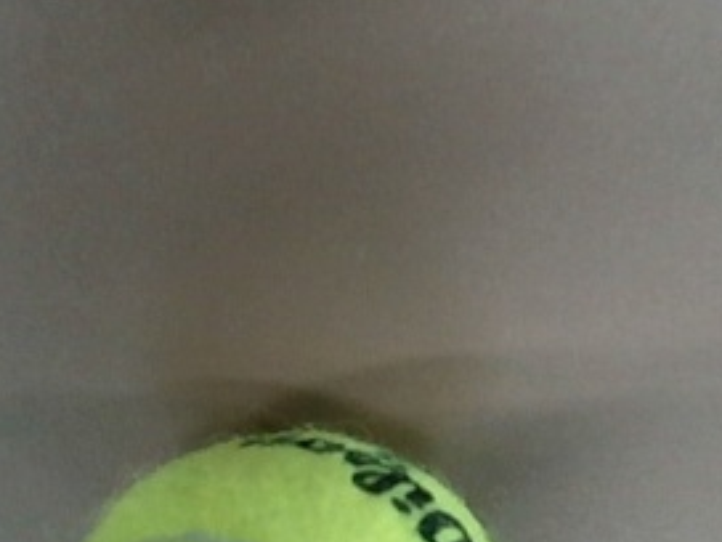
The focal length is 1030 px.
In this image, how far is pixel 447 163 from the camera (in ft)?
0.459

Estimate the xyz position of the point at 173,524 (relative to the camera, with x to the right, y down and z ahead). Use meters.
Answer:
(-0.023, 0.031, 0.127)

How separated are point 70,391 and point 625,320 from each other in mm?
84

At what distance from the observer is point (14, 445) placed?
0.161 meters

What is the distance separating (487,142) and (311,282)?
0.032 m

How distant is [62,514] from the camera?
0.551 ft

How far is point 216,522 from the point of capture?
0.414ft

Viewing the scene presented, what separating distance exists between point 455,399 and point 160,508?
0.050m

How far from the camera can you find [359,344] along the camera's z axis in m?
0.153

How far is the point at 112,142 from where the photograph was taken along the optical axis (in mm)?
138

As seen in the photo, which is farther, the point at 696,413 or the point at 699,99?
the point at 696,413

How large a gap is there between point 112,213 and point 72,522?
0.187 feet

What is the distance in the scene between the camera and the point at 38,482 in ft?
0.541

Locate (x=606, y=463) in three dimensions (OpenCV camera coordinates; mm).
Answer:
(39, 31, 164)

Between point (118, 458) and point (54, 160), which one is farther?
point (118, 458)

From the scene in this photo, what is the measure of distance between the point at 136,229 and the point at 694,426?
91 mm

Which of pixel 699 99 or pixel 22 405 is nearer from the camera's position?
pixel 699 99

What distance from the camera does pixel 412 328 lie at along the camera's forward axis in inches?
5.99

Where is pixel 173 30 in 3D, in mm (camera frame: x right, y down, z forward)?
(-24, -31, 131)

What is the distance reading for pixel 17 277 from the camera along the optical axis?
147 millimetres

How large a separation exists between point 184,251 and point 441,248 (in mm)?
36
